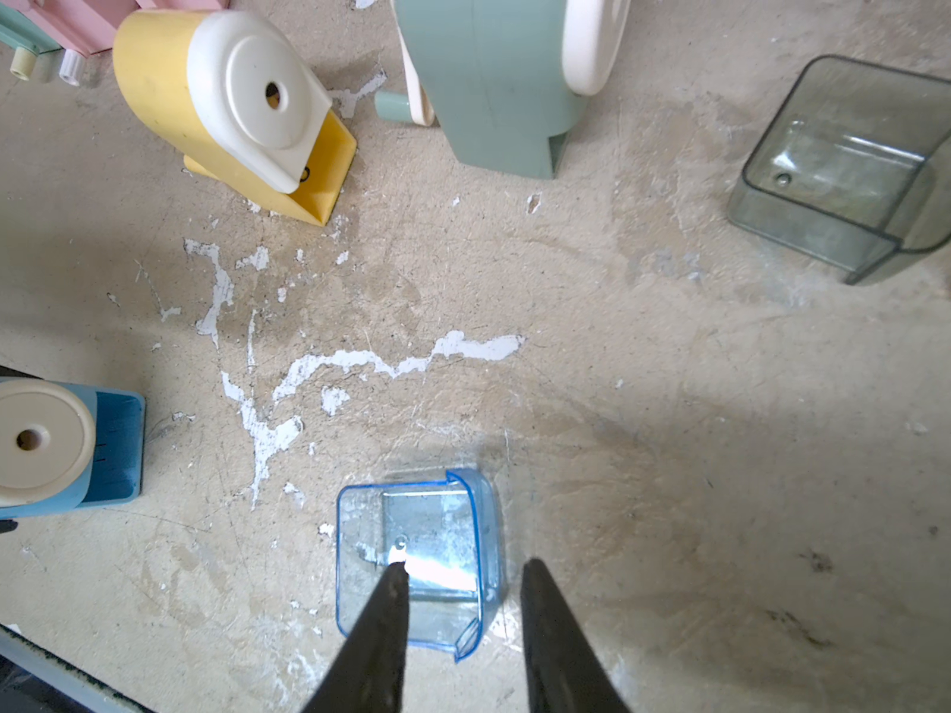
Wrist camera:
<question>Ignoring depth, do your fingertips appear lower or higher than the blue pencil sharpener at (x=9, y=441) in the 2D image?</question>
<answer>lower</answer>
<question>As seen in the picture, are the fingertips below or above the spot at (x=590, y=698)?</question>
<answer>above</answer>
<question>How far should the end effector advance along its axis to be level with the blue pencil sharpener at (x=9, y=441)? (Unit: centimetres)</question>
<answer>6.5</answer>
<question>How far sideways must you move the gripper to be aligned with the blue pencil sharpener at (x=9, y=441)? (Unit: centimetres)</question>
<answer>left 18.3</answer>
